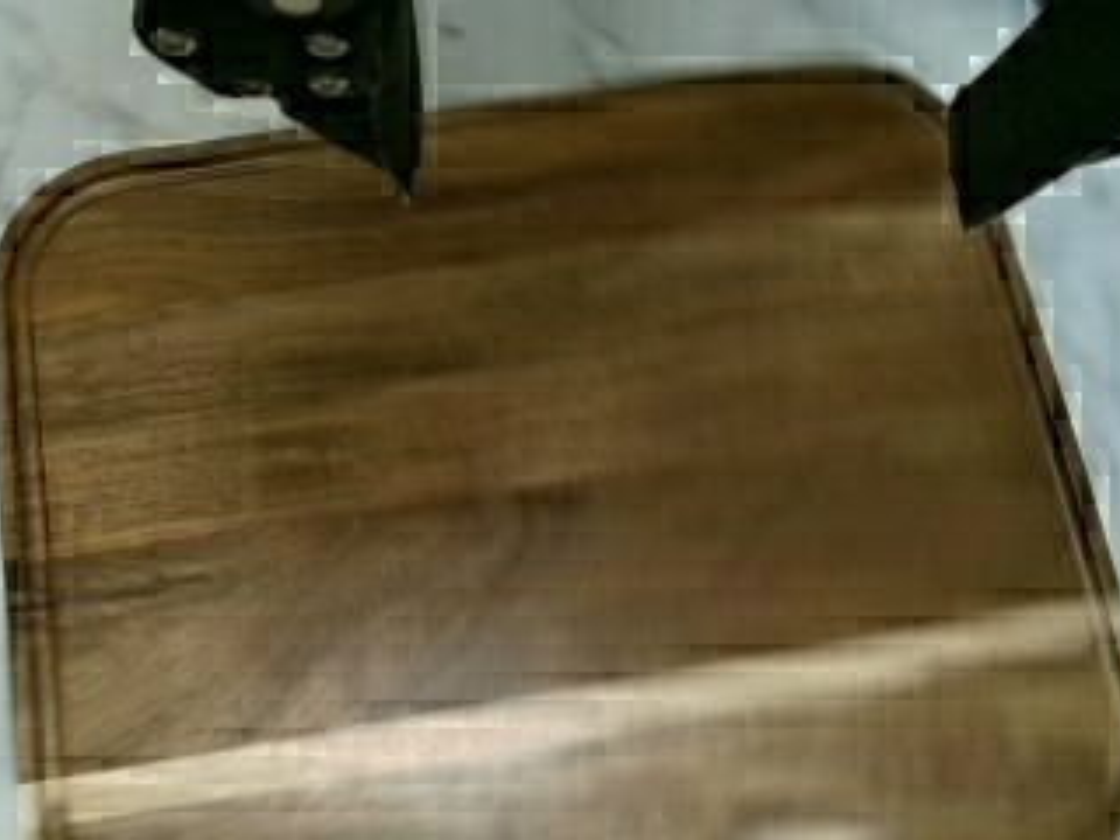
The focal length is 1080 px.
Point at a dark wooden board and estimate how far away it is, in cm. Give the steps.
Location: (551, 488)
Edges: (1, 455), (1076, 455)
Apparent size = 1076 - 1 = 1075 px
Physical size ≈ 40.0 cm
Depth = focal length * physical size / apparent size = 1080 * 40.0 / 1075 = 40.2 cm
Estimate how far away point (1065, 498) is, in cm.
41.2
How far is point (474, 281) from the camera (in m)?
0.413
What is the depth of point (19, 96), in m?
0.432
